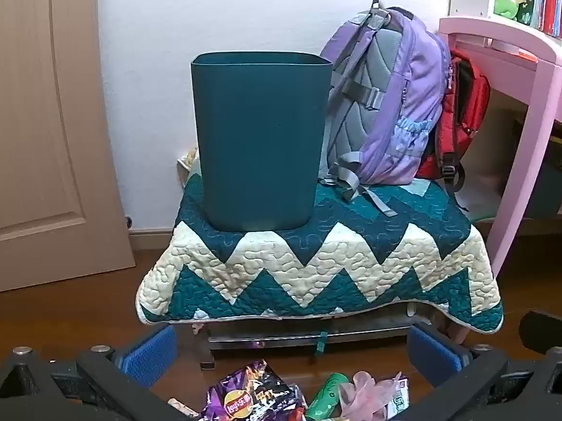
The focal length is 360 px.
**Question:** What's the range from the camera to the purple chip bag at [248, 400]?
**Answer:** The camera is 71.2 centimetres from the purple chip bag at [248, 400].

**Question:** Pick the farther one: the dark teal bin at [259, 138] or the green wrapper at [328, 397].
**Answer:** The green wrapper is the more distant one.

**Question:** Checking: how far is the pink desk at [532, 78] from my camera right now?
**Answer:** 55.6 centimetres from the camera.

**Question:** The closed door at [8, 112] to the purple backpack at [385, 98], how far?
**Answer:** The distance is about 93.7 centimetres.

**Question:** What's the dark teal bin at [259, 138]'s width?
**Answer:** 19.8 centimetres wide.

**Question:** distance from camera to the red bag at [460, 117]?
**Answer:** It's about 76.1 centimetres away.

